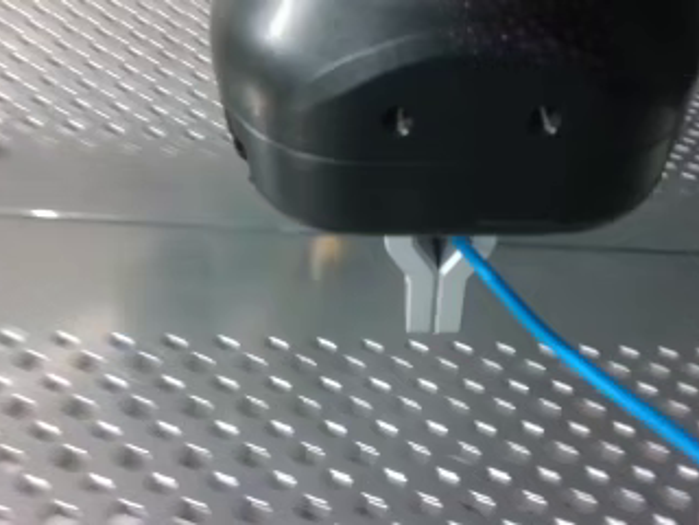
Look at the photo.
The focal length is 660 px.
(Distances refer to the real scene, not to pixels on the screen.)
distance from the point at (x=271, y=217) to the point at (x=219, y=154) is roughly 0.055 metres
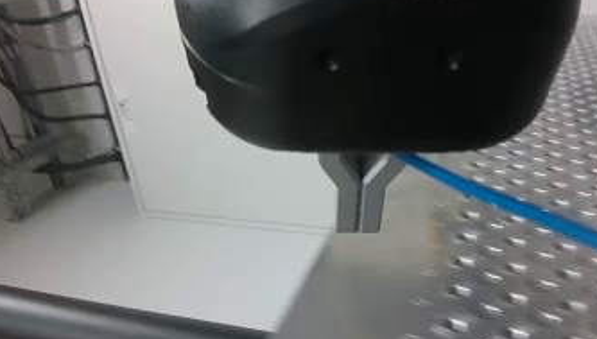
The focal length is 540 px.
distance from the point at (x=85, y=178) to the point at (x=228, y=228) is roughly 0.711 metres
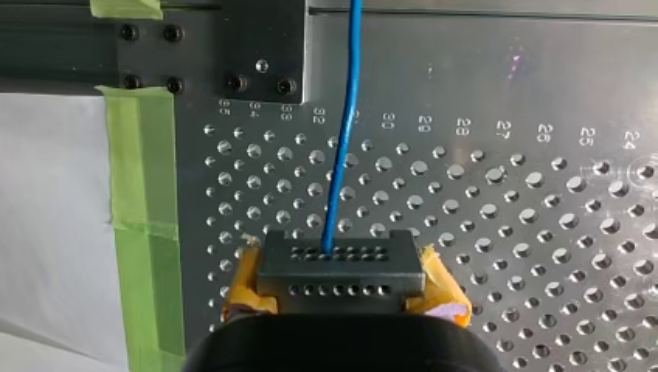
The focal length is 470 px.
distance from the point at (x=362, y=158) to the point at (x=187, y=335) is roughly 0.186 metres
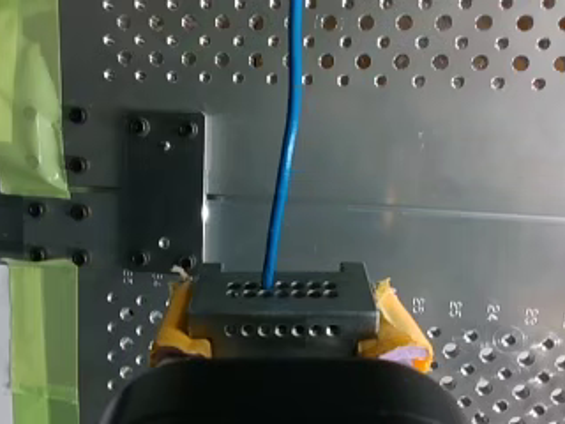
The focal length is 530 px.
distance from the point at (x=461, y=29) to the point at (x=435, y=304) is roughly 0.150 metres
